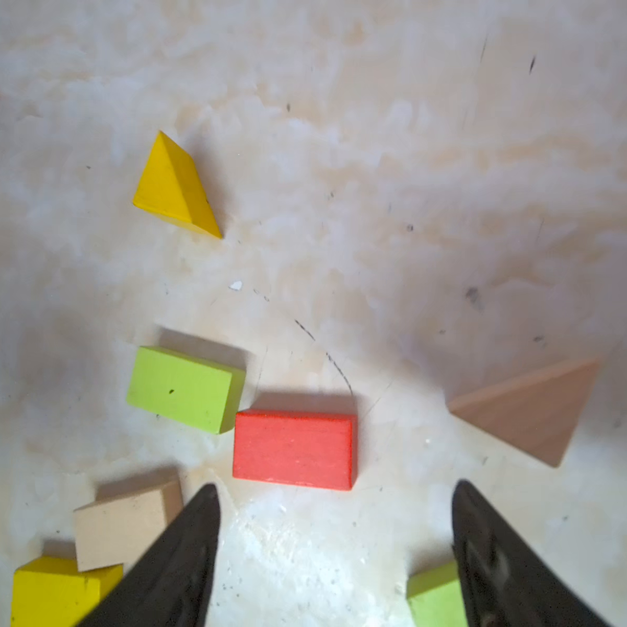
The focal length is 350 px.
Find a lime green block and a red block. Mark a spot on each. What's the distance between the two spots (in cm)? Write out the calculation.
Lime green block: at (186, 388), depth: about 17.7 cm
Red block: at (291, 447), depth: about 16.0 cm
Gap across the image: about 5.8 cm
Depth gap = 17.7 - 16.0 = 1.7 cm
Distance = sqrt(gap across the image^2 + depth gap^2) = sqrt(5.8^2 + 1.7^2) = 6.0 cm
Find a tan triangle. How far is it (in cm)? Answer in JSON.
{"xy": [527, 410], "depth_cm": 12.6}
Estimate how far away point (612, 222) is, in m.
0.154
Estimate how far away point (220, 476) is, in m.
0.182
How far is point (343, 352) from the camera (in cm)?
17.5
